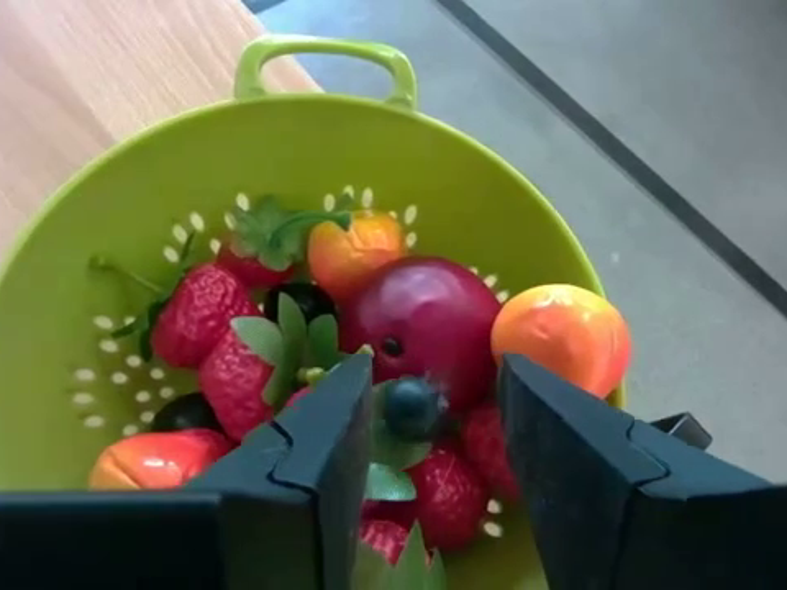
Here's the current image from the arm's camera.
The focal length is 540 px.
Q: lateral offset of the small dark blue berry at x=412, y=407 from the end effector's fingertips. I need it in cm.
0.6 centimetres to the left.
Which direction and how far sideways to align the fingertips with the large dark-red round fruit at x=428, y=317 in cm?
0.2 centimetres to the left.
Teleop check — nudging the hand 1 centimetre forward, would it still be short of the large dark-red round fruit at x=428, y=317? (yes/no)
Yes.
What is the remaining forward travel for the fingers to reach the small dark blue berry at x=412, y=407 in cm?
Around 0.7 centimetres.
